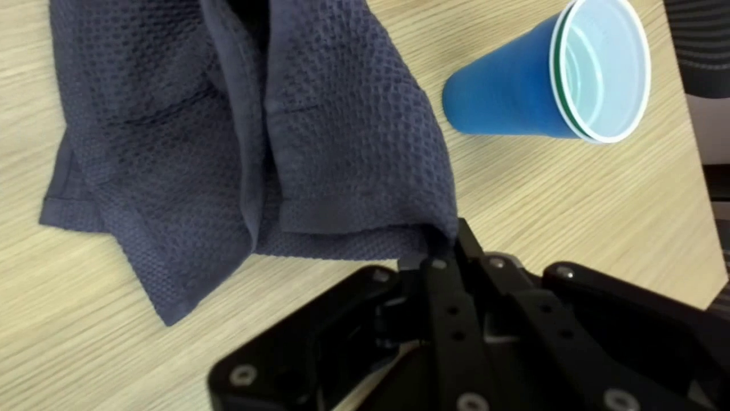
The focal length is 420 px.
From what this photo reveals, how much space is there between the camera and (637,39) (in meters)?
0.28

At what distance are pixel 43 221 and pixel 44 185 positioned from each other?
0.02m

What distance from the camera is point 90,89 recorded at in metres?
0.22

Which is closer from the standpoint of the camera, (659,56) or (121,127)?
(121,127)

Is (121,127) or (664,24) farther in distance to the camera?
(664,24)

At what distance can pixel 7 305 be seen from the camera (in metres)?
0.22

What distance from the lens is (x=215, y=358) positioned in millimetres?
270

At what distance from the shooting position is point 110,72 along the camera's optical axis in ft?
0.74

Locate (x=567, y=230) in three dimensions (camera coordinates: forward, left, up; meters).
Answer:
(0.432, -0.206, -0.031)

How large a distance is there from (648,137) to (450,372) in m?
0.54

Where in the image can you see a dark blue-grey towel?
[354,131]

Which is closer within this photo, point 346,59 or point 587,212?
point 346,59

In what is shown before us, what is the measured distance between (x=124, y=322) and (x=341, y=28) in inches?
8.25

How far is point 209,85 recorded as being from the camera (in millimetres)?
250

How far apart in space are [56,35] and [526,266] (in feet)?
1.30

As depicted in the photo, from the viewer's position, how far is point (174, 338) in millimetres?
258

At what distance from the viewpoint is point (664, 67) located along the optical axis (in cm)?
51.0

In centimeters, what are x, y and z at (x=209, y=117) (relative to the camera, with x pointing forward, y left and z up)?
(25.1, 9.6, 5.0)

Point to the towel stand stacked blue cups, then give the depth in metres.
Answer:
(507, 91), 0.279 metres
